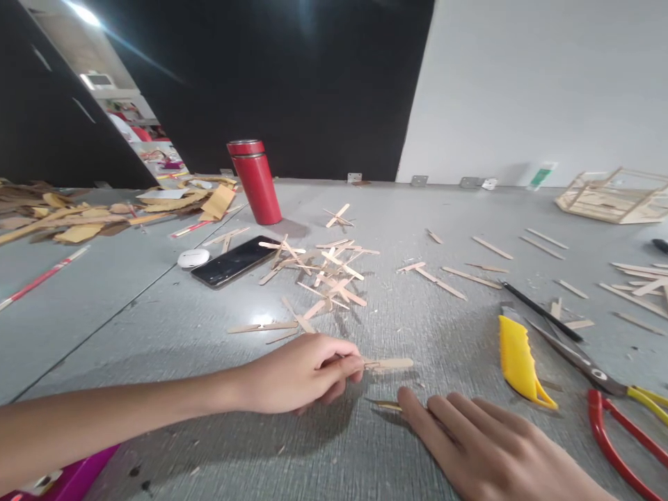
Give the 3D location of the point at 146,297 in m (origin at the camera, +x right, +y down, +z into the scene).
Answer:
(-0.300, 0.099, 0.358)

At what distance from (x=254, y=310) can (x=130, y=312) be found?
0.19m

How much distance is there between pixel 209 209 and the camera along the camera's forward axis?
56.0 cm

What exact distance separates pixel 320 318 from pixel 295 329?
3.9 centimetres

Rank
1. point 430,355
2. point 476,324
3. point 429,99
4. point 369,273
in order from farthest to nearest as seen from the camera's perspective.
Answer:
1. point 429,99
2. point 369,273
3. point 476,324
4. point 430,355

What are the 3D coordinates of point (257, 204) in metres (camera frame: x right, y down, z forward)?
(-0.171, -0.136, 0.499)

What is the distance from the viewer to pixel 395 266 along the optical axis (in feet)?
1.34

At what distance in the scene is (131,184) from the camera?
71.8 cm

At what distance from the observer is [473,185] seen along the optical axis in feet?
2.44

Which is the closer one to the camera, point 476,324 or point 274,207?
point 476,324

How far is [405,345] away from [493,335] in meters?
0.12

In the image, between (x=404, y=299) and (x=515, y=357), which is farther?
(x=404, y=299)

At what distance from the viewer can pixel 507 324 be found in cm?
29.7

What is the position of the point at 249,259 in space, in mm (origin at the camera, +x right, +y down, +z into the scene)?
(-160, 22, 423)

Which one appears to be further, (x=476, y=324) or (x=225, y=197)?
(x=225, y=197)

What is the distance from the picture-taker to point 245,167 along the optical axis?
43.2cm

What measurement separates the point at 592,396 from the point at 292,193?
0.76m

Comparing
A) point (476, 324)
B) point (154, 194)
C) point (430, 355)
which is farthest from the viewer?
point (154, 194)

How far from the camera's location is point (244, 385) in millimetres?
183

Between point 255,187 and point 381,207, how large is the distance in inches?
12.95

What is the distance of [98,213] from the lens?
56.8 centimetres

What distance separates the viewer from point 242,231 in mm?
518

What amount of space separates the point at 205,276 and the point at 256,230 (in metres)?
0.18
